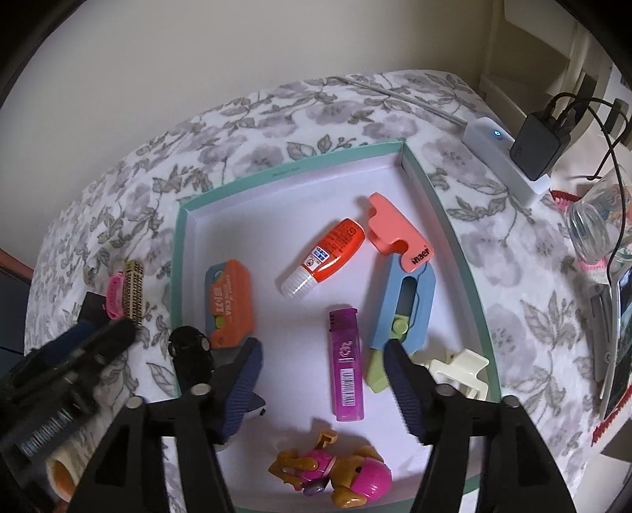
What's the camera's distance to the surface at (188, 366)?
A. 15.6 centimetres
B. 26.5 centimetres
A. 15.6 centimetres
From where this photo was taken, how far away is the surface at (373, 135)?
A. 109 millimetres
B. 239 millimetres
B. 239 millimetres
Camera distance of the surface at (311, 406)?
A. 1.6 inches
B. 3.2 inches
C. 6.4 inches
C. 6.4 inches
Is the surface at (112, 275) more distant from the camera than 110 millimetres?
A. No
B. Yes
B. Yes
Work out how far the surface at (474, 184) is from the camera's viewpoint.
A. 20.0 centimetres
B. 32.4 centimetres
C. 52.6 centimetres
A. 20.0 centimetres
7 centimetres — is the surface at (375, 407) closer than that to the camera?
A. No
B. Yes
A. No
